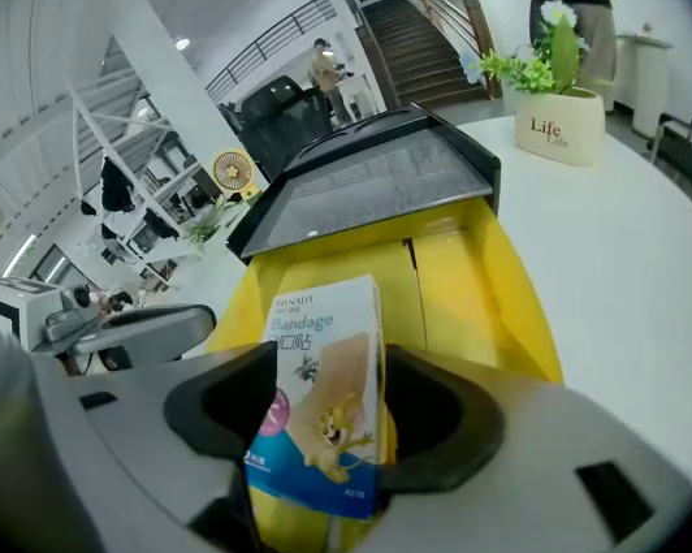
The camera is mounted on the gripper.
Query: From the camera, how far is point (445, 225)? Tell me briefly.
Result: Maybe 15.0 centimetres.
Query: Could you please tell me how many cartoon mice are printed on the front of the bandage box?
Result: Just one
Query: How far is the yellow box at (502, 301) to point (468, 141)? Tell me briefly.
Result: Looks like 10.0 centimetres.
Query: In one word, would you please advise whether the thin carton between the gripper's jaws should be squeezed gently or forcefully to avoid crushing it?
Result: Gently
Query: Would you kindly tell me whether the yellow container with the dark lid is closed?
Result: No, its lid is open.
Query: Point (226, 156) is how far from the camera? Tell me briefly.
Result: 25.8 centimetres or so.
